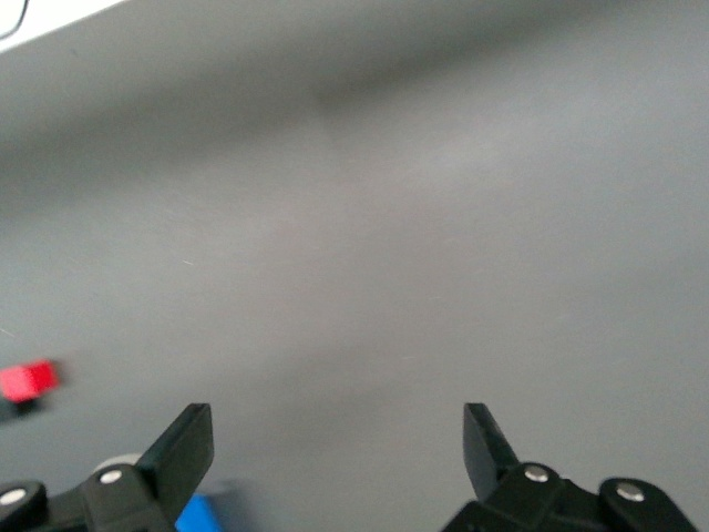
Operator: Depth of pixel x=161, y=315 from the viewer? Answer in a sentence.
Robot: It's 531 mm away.
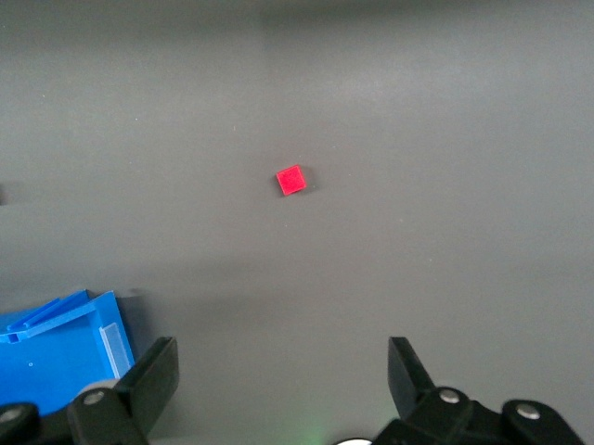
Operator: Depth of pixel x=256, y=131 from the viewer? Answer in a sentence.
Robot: It's 567 mm away.
